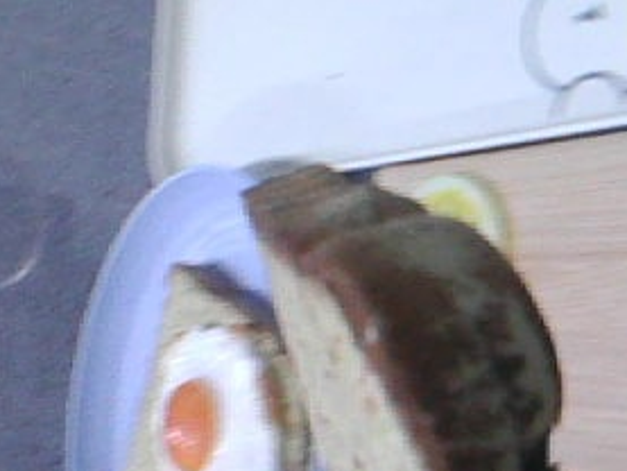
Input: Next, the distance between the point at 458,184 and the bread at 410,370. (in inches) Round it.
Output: Just about 11 inches.
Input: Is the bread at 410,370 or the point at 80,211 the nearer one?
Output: The bread at 410,370 is nearer.
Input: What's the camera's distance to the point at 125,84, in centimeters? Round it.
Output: The camera is 63 centimeters from the point at 125,84.
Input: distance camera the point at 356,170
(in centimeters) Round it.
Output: The camera is 44 centimeters from the point at 356,170.
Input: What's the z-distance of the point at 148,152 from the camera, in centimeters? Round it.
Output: Approximately 60 centimeters.
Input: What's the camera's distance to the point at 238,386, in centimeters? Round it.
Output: It's about 44 centimeters away.
